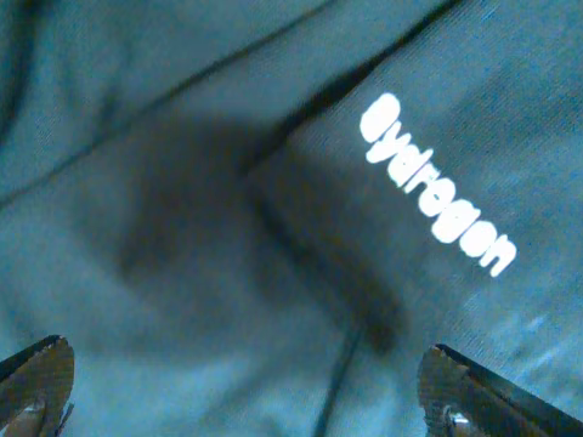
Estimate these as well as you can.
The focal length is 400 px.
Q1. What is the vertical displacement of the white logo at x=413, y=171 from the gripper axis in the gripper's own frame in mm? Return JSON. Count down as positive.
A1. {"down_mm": -33}

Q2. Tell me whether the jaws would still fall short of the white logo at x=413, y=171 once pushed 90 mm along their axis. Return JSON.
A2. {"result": false}

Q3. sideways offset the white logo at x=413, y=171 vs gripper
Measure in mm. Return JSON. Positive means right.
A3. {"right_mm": 50}

